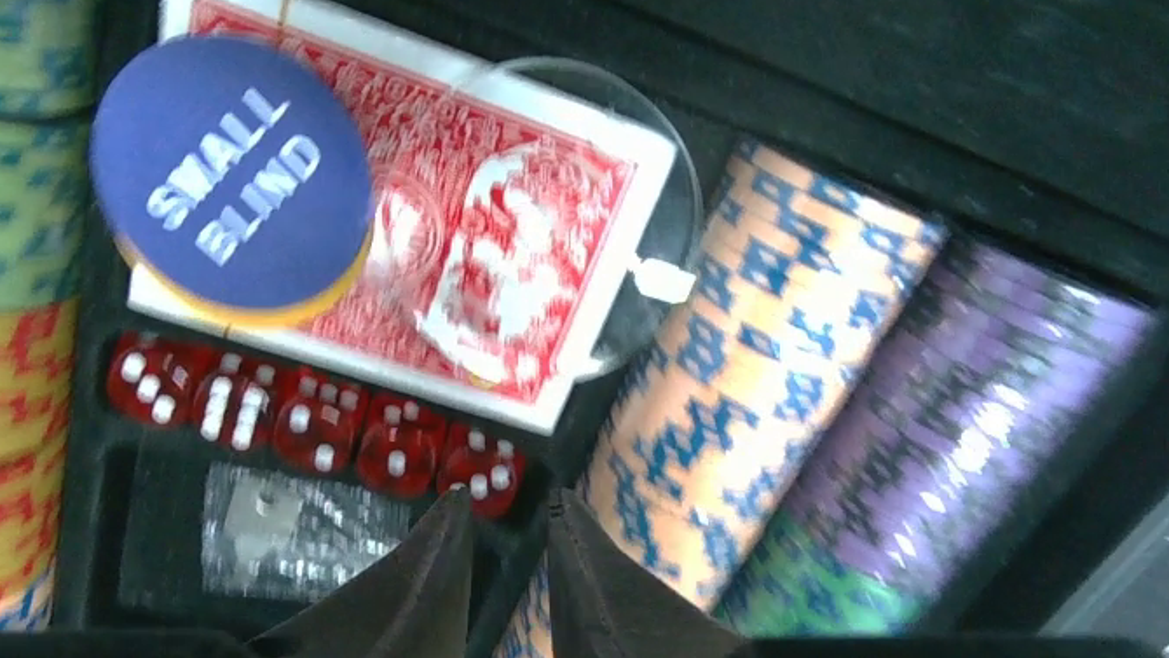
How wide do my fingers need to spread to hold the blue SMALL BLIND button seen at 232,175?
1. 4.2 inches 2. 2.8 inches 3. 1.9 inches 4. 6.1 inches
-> 3
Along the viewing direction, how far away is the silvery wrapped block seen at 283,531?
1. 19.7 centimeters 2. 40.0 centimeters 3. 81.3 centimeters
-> 1
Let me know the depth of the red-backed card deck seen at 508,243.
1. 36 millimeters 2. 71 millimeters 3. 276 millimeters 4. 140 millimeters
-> 4
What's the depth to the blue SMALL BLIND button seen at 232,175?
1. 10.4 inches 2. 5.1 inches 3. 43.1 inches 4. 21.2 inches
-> 2
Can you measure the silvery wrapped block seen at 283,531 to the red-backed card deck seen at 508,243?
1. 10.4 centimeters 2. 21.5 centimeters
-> 1
